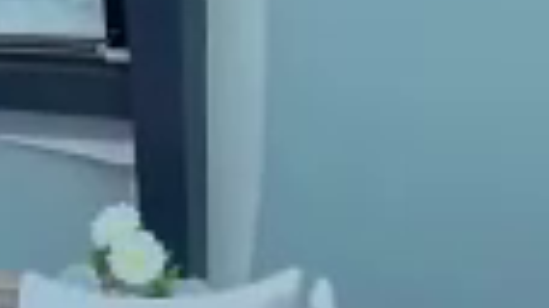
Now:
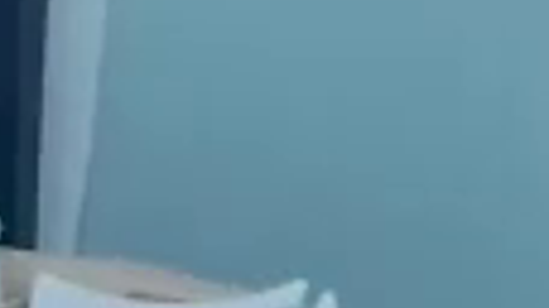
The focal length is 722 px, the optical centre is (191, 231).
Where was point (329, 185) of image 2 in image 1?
[516, 217]
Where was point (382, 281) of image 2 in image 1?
out of view
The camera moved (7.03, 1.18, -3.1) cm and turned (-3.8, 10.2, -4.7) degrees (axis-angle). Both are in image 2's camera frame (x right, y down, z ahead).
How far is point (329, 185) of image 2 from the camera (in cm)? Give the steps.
Match in image 1: (516, 217)
Lens distortion: too large to triangulate
Depth by eye ≈ 99.0 cm
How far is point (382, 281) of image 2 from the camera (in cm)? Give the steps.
Match in image 1: out of view, so can't triangulate
Depth by eye ≈ 103.3 cm
